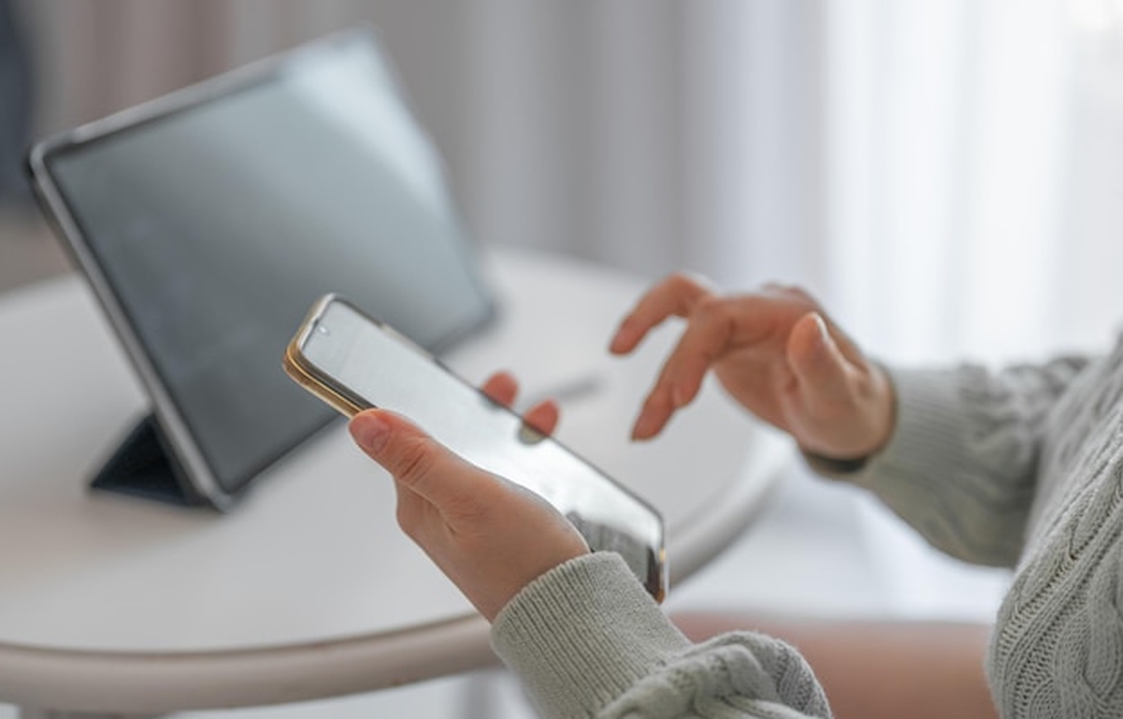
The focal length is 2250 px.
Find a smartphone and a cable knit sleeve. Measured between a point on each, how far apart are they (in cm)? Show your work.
Smartphone: at (470, 427), depth: about 89.3 cm
Cable knit sleeve: at (967, 454), depth: about 101.1 cm
Offset in the image plane: about 21.9 cm
Depth offset = 101.1 - 89.3 = 11.8 cm
Total distance = sqrt(offset in the image plane^2 + depth offset^2) = sqrt(21.9^2 + 11.8^2) = 24.9 cm
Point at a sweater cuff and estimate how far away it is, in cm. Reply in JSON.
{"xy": [919, 427], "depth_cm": 100.5}
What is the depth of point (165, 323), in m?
0.957
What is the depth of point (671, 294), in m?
1.006
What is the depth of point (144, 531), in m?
0.938
